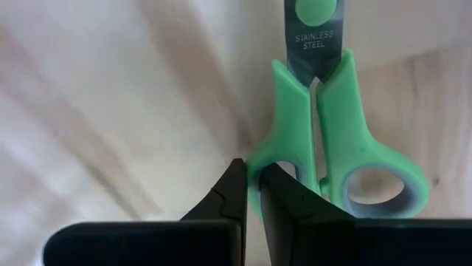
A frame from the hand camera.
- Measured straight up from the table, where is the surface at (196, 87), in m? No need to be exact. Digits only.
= 0.00
